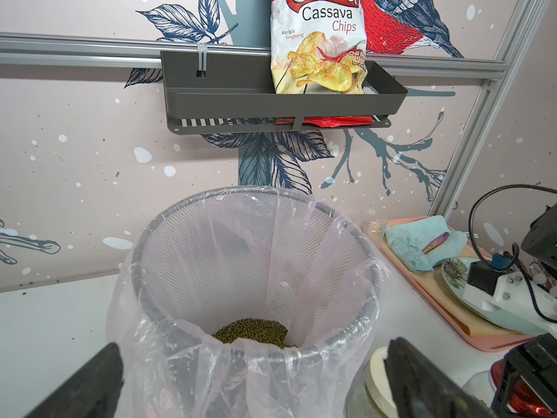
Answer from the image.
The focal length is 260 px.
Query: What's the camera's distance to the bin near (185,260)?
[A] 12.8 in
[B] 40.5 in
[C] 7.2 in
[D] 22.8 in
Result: A
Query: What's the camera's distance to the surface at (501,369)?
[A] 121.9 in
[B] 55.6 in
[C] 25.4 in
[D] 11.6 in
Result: D
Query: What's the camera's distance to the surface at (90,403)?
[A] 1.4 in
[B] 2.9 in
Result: B
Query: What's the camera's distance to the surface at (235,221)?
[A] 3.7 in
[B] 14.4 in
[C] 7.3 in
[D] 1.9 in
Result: B
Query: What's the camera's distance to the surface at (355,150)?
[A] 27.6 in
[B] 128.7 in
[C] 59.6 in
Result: A
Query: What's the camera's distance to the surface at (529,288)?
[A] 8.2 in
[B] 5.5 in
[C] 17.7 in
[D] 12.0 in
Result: D
